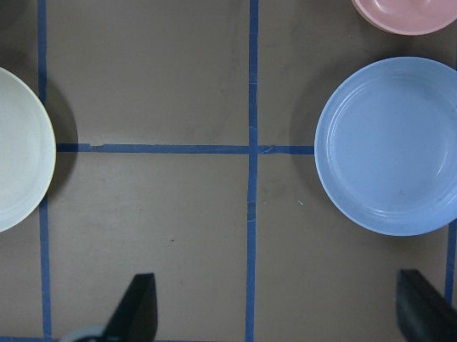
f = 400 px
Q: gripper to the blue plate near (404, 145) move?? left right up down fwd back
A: Right by 0.174 meters, then up by 0.016 meters, then forward by 0.305 meters.
